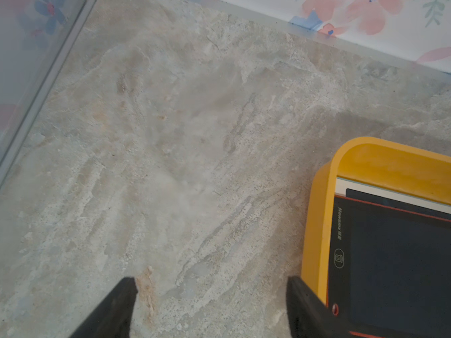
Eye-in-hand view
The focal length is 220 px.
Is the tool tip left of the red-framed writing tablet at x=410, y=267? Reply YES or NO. YES
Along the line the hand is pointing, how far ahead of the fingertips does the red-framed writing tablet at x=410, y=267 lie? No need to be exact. 5 inches
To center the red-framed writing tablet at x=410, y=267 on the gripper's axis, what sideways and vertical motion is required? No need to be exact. right by 10 inches and down by 6 inches
